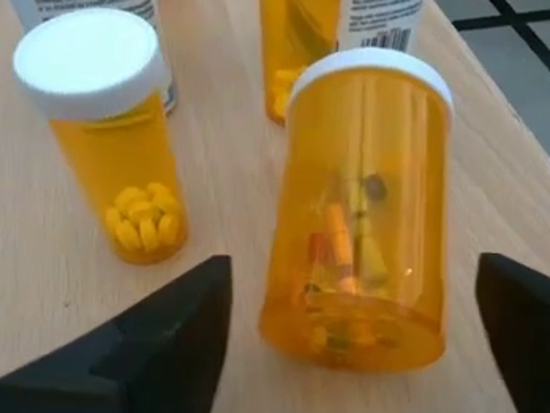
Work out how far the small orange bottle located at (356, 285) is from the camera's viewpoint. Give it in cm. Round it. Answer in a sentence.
The small orange bottle located at (356, 285) lies at roughly 9 centimeters from the camera.
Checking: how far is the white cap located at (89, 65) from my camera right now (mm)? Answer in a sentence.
The camera is separated from the white cap located at (89, 65) by 93 millimeters.
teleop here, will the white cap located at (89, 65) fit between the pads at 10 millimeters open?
No.
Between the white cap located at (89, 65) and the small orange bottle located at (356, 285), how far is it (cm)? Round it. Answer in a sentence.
The vector from the small orange bottle located at (356, 285) to the white cap located at (89, 65) has a length of 6 centimeters.
